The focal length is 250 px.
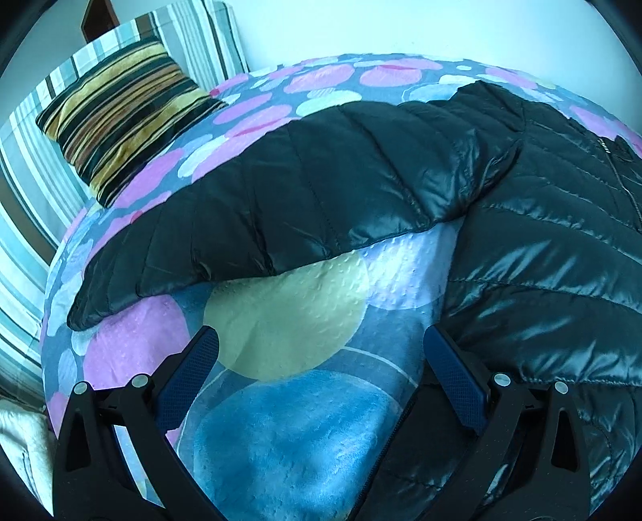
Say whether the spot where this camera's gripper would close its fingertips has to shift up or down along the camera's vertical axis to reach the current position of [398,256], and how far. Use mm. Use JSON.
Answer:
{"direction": "up", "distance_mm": 36}

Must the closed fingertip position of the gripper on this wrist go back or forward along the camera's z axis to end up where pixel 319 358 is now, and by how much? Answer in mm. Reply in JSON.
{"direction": "back", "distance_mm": 21}

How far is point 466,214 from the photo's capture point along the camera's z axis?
144 mm

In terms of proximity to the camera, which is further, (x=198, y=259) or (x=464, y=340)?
(x=198, y=259)

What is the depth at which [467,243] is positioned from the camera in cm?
11.6

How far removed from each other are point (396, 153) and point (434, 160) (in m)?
0.026

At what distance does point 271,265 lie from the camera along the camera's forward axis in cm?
14.9

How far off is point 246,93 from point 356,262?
0.624 meters

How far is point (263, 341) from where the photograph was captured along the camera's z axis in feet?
0.397

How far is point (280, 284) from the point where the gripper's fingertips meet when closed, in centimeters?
3.4

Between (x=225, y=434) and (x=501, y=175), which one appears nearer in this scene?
(x=225, y=434)

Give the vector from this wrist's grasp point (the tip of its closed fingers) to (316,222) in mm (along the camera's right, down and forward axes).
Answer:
(-3, -57, 19)

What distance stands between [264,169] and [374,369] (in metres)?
0.160

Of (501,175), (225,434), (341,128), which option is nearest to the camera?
(225,434)

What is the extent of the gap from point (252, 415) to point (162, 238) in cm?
15.0

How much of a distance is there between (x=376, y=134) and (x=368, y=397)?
16.5cm

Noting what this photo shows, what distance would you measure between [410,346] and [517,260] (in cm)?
6.9

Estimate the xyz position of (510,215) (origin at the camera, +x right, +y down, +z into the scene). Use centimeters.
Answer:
(10.4, -2.4, 10.7)

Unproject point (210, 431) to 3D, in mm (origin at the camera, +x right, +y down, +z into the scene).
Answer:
(-56, 86, 93)

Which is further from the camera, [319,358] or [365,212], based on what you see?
[365,212]

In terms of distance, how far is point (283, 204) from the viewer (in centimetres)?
16.1

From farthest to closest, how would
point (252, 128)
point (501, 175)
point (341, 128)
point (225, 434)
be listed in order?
point (252, 128), point (341, 128), point (501, 175), point (225, 434)

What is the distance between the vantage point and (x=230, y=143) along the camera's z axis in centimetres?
30.8

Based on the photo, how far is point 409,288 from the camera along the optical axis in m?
0.125

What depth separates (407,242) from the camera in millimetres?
143

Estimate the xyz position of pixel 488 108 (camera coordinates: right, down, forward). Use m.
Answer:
(0.169, -0.153, 0.175)

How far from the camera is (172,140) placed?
0.453m
